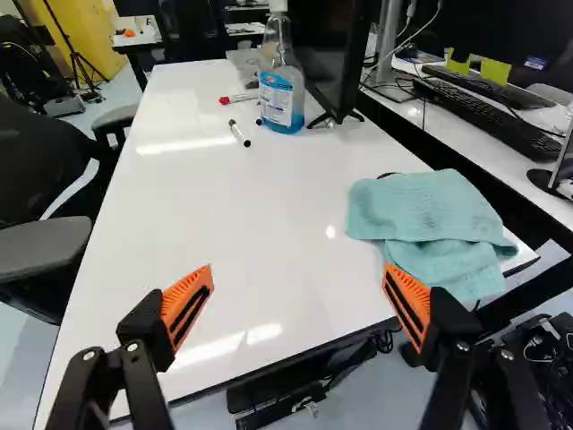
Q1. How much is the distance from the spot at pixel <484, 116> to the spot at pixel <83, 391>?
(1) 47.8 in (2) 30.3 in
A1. 2

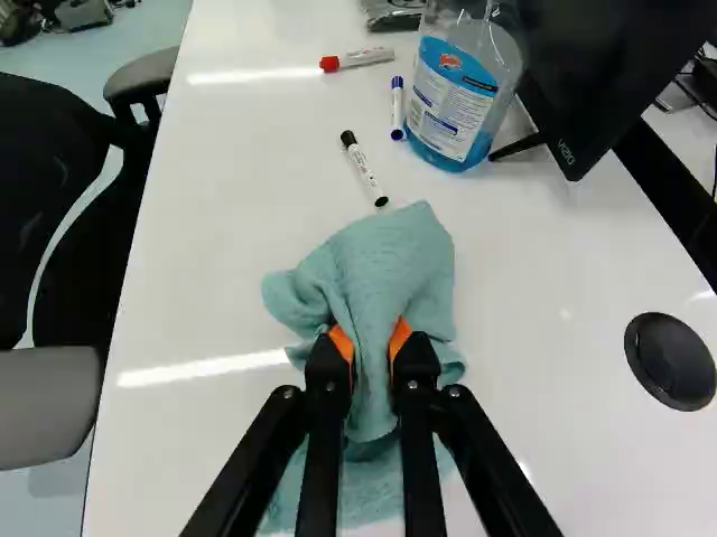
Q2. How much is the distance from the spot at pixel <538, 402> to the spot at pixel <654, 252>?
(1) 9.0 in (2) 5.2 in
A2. 1

